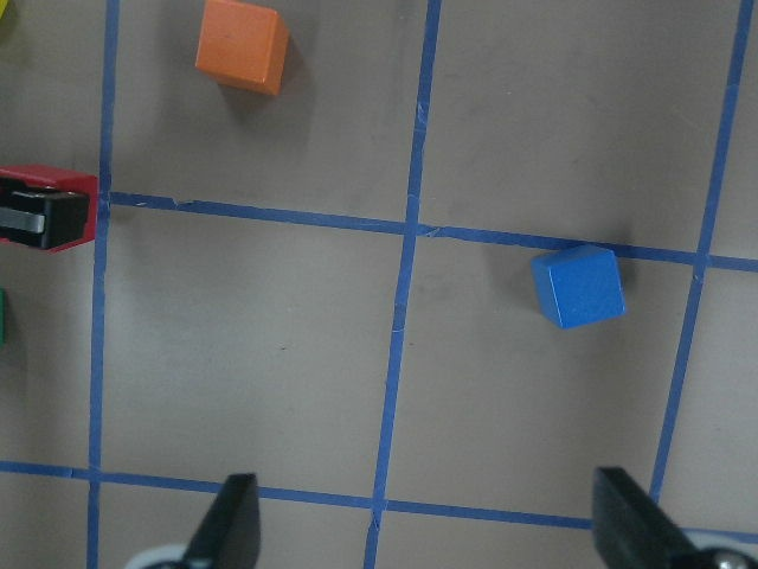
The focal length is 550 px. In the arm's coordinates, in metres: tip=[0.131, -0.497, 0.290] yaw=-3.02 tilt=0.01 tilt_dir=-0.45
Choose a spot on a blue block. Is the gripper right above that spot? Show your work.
Blue block: pixel (577, 281)
Where the gripper would land: (400, 324)
Gap right in the image ≈ 0.127 m
Gap up in the image ≈ 0.038 m
Image right, in the arm's axes = (cos(yaw), sin(yaw)) = (cos(-3.02), sin(-3.02)) = (-0.993, -0.121)
Image up, in the arm's axes = (-sin(yaw), cos(yaw)) = (0.121, -0.993)
Move = gap right × image right + gap up × image up = 0.127 × (-0.993, -0.121) + 0.038 × (0.121, -0.993) = (-0.122, -0.053) m
Goal = tip + move = (0.131, -0.497) + (-0.122, -0.053) = (0.009, -0.550) m
Distance to move = √((-0.122)² + (-0.053)²) = 0.133 m
Lined up (within 0.02 m)? 0.133 ≥ 0.02, so no
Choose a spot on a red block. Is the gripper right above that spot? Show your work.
Red block: pixel (43, 177)
Where the gripper would land: (400, 324)
Gap right in the image ≈ -0.239 m
Gap up in the image ≈ 0.116 m
Image right, in the arm's axes = (cos(yaw), sin(yaw)) = (cos(-3.02), sin(-3.02)) = (-0.993, -0.121)
Image up, in the arm's axes = (-sin(yaw), cos(yaw)) = (0.121, -0.993)
Move = gap right × image right + gap up × image up = -0.239 × (-0.993, -0.121) + 0.116 × (0.121, -0.993) = (0.251, -0.086) m
Goal = tip + move = (0.131, -0.497) + (0.251, -0.086) = (0.382, -0.583) m
Distance to move = √(0.251² + (-0.086)²) = 0.265 m
Lined up (within 0.02 m)? 0.265 ≥ 0.02, so no
